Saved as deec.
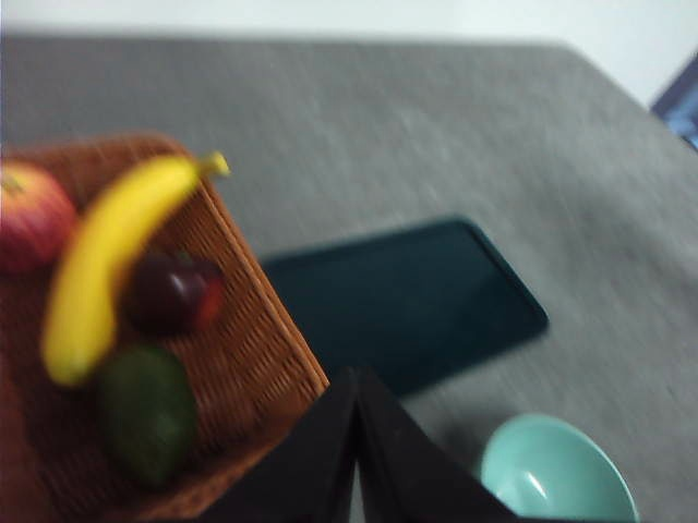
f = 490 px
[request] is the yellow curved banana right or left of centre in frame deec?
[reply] Left
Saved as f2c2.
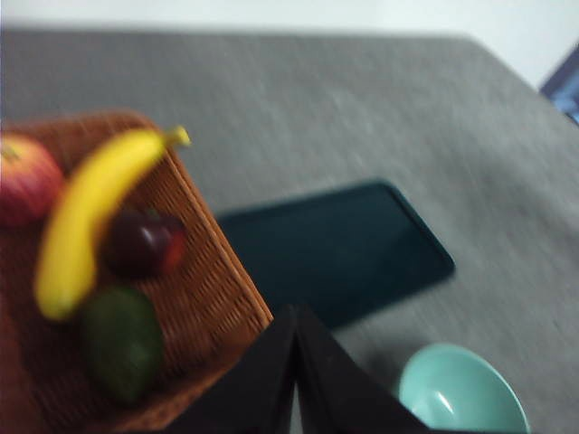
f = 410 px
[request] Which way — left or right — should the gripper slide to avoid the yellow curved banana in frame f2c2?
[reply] Right
